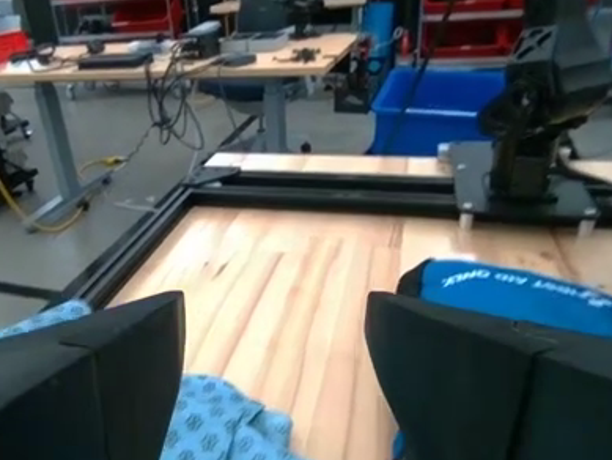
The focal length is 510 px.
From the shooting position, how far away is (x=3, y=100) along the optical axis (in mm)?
2575

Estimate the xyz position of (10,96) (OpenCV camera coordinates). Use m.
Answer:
(-1.660, -0.751, 2.648)

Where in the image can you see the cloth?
(216,446)

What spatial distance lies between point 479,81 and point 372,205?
1571 mm

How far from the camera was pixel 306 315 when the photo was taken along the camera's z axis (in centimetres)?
43.0

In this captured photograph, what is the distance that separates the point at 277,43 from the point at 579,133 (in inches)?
81.07

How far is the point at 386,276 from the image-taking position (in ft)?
1.574

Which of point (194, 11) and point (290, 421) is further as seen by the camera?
point (194, 11)

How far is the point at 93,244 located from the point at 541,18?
84.84 inches

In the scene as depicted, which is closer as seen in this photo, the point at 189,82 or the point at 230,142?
the point at 189,82

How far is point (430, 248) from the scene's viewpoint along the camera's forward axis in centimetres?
52.0

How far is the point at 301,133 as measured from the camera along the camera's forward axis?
10.171 ft

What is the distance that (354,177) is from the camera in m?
0.635

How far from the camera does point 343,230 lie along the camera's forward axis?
1.833ft

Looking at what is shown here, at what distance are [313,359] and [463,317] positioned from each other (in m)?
0.313

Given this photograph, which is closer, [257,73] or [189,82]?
[257,73]

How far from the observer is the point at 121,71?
1.820m

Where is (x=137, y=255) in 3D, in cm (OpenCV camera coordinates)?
(-17.3, 2.7, 50.3)
